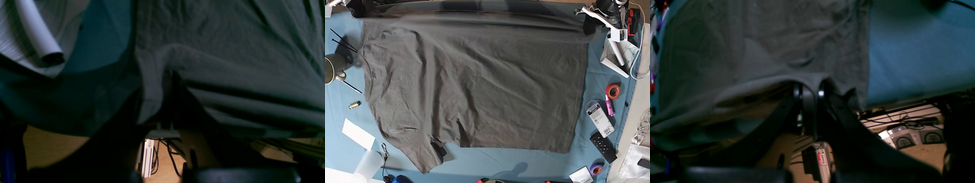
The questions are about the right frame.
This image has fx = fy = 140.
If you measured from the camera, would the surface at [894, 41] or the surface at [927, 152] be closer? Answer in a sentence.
Looking at the surface at [894, 41] and the surface at [927, 152], what sits nearer the lens is the surface at [894, 41].

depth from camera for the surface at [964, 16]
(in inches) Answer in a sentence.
The distance from the camera to the surface at [964, 16] is 5.3 in.

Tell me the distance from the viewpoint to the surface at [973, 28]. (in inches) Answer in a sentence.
Along the camera's viewing axis, the surface at [973, 28] is 5.2 in out.

